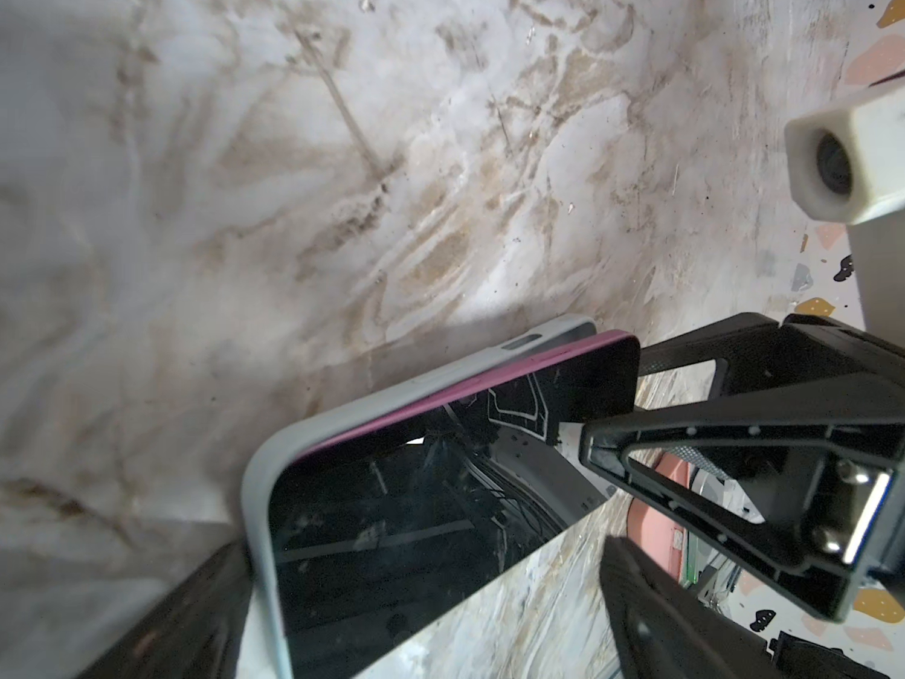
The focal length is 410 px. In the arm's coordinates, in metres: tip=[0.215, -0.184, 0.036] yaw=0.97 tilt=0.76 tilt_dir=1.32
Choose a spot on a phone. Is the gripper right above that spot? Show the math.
Phone: pixel (386, 581)
Where the gripper would land: (383, 538)
Gap right in the picture ~ 0.000 m
Gap up in the picture ~ -0.012 m
Picture right, in the arm's axes = (cos(yaw), sin(yaw)) = (cos(0.97), sin(0.97)) = (0.565, 0.825)
Picture up, in the arm's axes = (-sin(yaw), cos(yaw)) = (-0.825, 0.565)
Move = gap right * picture right + gap up * picture up = 0.000 * (0.565, 0.825) + (-0.012) * (-0.825, 0.565) = (0.010, -0.007) m
Goal = tip + move = (0.215, -0.184) + (0.010, -0.007) = (0.225, -0.191) m
Length of the move = sqrt(0.010**2 + (-0.007)**2) = 0.012 m
Lined up (within 0.02 m)? 0.012 < 0.02, so yes
